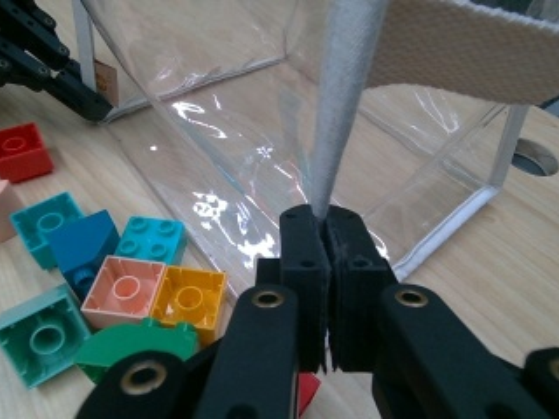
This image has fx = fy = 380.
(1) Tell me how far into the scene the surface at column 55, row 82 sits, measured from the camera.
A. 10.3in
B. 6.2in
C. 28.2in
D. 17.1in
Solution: A. 10.3in
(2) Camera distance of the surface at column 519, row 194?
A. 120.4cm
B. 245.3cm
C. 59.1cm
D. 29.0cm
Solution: D. 29.0cm
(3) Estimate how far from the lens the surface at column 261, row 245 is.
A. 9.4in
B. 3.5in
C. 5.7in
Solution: A. 9.4in
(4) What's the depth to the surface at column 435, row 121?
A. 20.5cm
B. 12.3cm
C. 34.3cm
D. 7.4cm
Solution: C. 34.3cm
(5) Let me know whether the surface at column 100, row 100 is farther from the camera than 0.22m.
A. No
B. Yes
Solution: B. Yes
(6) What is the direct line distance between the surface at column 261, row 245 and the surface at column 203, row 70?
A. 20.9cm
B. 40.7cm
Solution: A. 20.9cm
